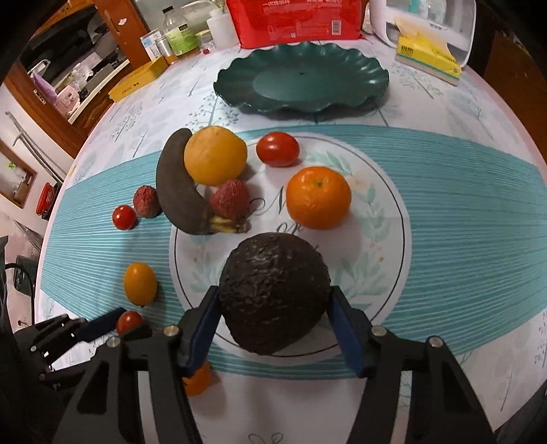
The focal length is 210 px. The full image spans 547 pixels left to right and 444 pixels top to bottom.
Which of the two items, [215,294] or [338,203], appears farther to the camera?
[338,203]

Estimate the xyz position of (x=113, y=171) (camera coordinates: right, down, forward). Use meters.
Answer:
(-0.248, -0.098, 0.242)

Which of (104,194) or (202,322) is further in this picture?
(104,194)

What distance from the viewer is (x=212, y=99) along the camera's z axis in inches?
9.97

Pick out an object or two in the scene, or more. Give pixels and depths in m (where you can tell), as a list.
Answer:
- lychee (229,199): 0.148 m
- red package (293,20)
- blackened banana (176,191): 0.156 m
- dark avocado (273,293): 0.091 m
- tissue box (427,57)
- green scalloped plate (342,99): 0.191 m

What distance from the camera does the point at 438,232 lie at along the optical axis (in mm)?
135

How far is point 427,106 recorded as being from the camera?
7.39 inches

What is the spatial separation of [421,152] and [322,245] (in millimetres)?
150

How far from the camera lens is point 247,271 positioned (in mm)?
96

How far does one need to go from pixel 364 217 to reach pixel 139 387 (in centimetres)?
25.5

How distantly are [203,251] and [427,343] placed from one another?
0.16 m

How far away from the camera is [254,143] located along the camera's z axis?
0.651 feet

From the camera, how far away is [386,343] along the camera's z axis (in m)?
0.06

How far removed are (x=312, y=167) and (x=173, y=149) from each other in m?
0.14

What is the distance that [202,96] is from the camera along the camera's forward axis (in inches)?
10.41

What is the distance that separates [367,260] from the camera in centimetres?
14.0

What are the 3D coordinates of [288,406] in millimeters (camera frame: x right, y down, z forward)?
(10, 122, 110)

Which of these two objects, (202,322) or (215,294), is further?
(215,294)
